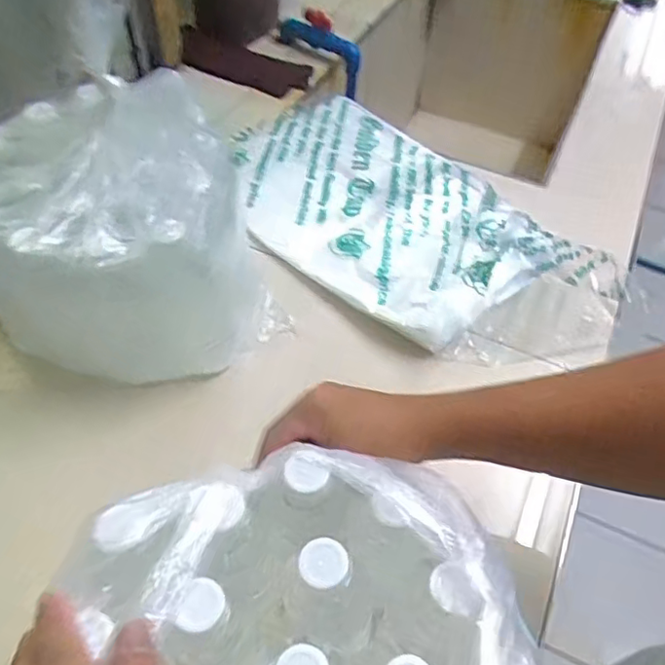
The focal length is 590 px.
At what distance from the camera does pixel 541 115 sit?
4.548 ft

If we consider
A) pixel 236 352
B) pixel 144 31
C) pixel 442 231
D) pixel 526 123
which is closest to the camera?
pixel 236 352

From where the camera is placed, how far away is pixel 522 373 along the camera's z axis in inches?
24.53

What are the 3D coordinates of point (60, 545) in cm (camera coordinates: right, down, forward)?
(-28.1, 22.1, 60.7)

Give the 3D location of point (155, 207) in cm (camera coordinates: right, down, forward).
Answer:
(-14.3, -10.1, 47.5)

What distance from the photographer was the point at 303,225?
70.7cm

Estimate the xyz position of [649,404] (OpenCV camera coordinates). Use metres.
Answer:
(0.196, 0.045, 0.367)

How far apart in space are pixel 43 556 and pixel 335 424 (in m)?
0.38

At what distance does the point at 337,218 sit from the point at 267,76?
13.77 inches

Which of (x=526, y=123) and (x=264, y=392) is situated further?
(x=526, y=123)

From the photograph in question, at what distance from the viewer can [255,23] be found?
95.1 centimetres

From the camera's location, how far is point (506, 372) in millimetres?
619

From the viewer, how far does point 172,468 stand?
0.64 metres

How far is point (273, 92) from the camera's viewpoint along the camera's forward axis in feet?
2.96

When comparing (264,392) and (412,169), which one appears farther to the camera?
(412,169)

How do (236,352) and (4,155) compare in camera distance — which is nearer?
(4,155)

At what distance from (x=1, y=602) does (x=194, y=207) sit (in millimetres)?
429

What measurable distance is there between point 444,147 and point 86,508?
1.21 meters

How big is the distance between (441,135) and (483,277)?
1.01 meters

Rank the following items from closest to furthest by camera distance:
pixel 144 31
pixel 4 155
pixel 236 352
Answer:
pixel 4 155 < pixel 236 352 < pixel 144 31

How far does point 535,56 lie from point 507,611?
4.040 ft

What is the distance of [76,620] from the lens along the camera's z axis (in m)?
0.29

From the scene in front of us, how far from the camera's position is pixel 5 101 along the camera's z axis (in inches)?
29.02
